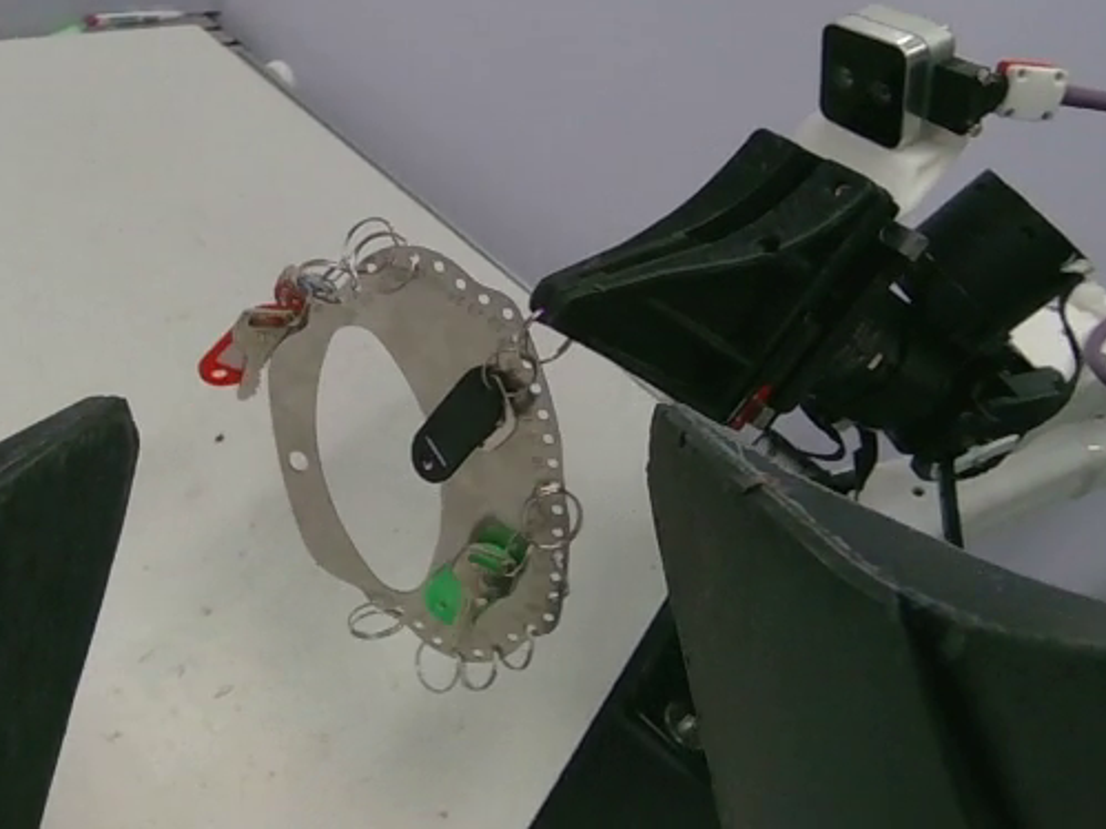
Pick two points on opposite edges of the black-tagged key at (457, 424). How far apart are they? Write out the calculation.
Real span ~ 4.5 cm
Endpoints: (415, 467), (501, 381)
Span in the image = sqrt((501 - 415)**2 + (467 - 381)**2) = 122 px
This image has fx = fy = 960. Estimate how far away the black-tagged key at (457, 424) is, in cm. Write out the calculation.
Distance = focal length * real span / span in the image = 960 * 4.5 / 122 = 35.4 cm
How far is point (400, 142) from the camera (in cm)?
101.6
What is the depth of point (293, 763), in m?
0.460
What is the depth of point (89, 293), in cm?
63.8
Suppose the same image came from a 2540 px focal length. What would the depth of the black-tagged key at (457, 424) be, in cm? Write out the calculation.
Distance = focal length * real span / span in the image = 2540 * 4.5 / 122 = 93.7 cm
